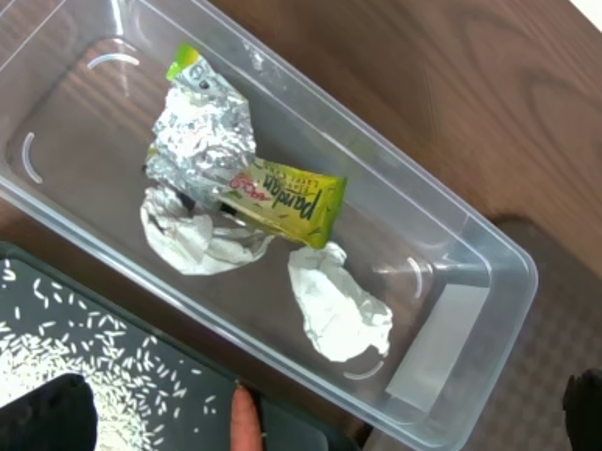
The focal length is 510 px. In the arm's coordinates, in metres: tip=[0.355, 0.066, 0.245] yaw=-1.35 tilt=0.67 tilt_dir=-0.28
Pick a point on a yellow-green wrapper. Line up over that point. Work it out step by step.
Yellow-green wrapper: at (290, 198)
Going straight down, the gripper lands at: (191, 317)
Gap right in the picture ~ 0.057 m
Gap up in the picture ~ 0.075 m
Picture right, in the arm's axes = (cos(yaw), sin(yaw)) = (cos(-1.35), sin(-1.35)) = (0.219, -0.976)
Picture up, in the arm's axes = (-sin(yaw), cos(yaw)) = (0.976, 0.219)
Move = gap right * picture right + gap up * picture up = 0.057 * (0.219, -0.976) + 0.075 * (0.976, 0.219) = (0.086, -0.039) m
Goal = tip + move = (0.355, 0.066) + (0.086, -0.039) = (0.441, 0.027) m
Length of the move = sqrt(0.086**2 + (-0.039)**2) = 0.094 m
Lined up before moving (within 0.02 m)? 0.094 >= 0.02, so no
